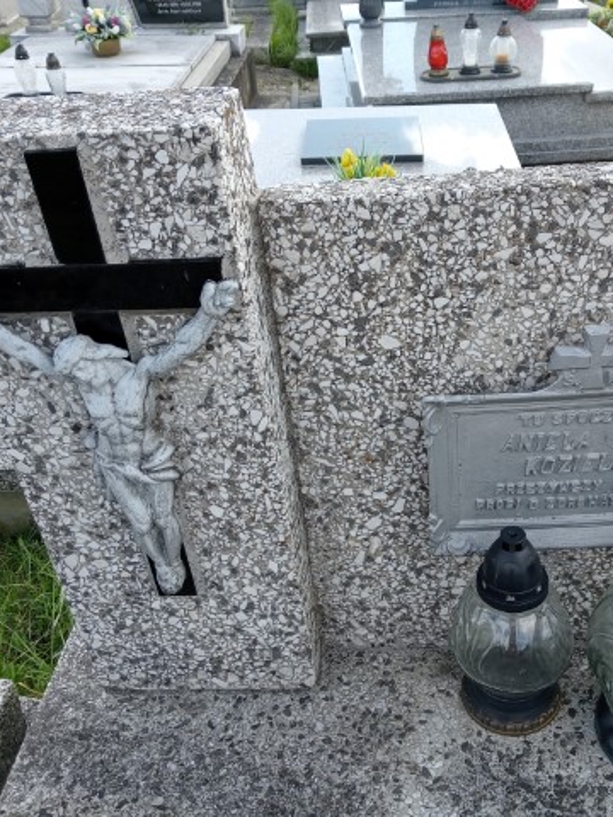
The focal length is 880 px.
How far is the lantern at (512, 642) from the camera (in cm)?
102.1
